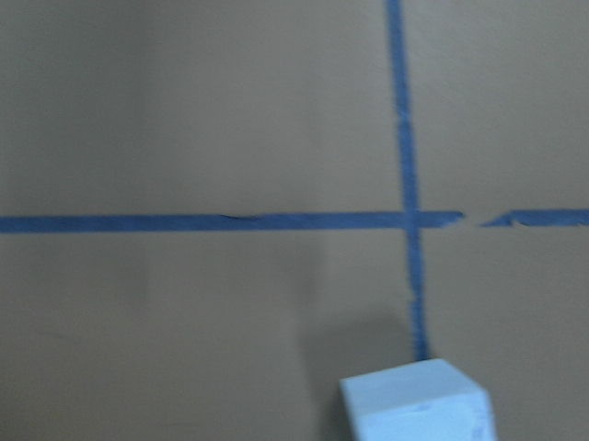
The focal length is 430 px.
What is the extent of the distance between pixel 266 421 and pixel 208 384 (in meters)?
0.038

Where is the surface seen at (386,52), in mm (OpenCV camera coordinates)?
(52, -98, 246)

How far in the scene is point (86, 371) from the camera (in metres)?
0.236

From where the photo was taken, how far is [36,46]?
247 mm

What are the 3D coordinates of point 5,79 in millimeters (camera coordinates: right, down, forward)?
(-166, -82, 243)

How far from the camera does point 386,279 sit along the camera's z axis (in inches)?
9.49

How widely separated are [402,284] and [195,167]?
0.133m

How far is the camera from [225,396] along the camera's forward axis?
9.28 inches

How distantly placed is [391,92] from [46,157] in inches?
7.76

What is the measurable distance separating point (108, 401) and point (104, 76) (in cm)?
18.2

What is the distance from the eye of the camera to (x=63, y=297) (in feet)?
0.774

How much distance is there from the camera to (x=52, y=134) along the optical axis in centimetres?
23.8

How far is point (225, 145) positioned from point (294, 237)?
0.064m

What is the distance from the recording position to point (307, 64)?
24.1cm

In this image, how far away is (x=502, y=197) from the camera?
245mm

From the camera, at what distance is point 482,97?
0.245 meters

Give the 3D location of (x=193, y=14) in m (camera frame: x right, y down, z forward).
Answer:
(-0.059, -0.122, 0.250)

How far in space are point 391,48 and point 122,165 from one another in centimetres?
16.7
